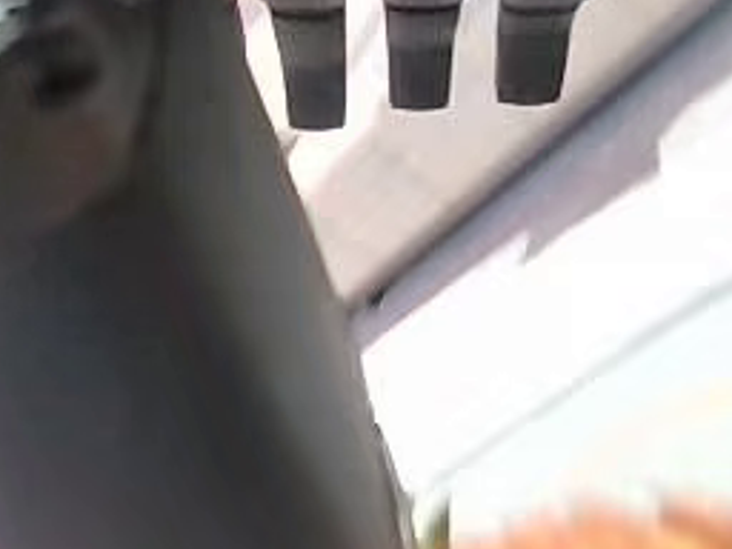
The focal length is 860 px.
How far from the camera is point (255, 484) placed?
7.1 cm

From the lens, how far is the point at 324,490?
0.077 metres

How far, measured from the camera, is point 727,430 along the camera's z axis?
0.955 feet

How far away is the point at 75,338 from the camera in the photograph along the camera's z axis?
5.8 centimetres

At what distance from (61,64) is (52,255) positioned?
0.041ft

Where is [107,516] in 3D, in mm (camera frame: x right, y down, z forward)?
(-20, 18, 68)

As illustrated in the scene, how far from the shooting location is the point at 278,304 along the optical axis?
6.7 cm

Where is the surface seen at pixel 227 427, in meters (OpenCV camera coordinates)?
(-0.011, 0.011, 0.067)

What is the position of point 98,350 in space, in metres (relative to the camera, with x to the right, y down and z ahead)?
(-0.018, 0.005, 0.059)

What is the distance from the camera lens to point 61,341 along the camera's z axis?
0.189 ft

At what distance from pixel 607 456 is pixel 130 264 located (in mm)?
311

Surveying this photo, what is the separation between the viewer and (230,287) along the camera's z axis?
6.3 centimetres

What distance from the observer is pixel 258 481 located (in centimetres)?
7.1

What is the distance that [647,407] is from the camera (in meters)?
0.335
